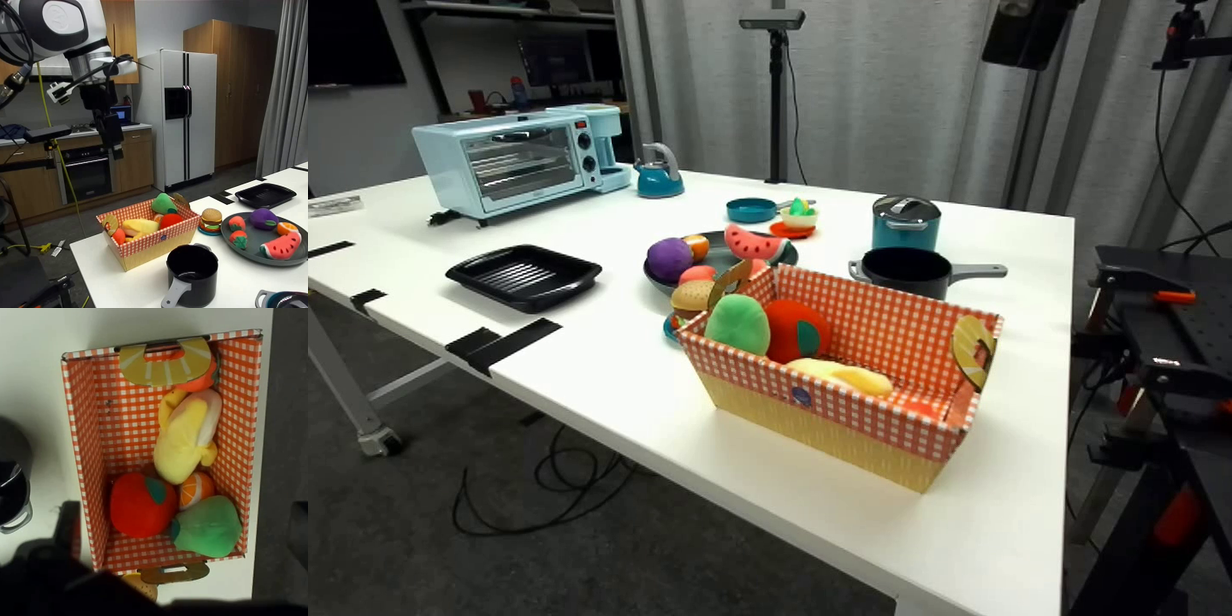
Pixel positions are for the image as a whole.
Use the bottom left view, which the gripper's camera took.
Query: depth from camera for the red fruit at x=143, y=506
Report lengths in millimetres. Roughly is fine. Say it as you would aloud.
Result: four hundred thirty-eight millimetres
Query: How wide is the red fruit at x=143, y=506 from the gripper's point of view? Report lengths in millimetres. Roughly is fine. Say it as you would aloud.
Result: eighty-two millimetres
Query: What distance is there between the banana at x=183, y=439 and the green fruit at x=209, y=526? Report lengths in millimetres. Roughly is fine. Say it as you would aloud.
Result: ninety-eight millimetres
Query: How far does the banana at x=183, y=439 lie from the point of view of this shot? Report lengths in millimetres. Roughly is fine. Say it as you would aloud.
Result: four hundred fifteen millimetres
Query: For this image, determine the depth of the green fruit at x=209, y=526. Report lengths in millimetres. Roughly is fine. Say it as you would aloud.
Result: four hundred eighteen millimetres
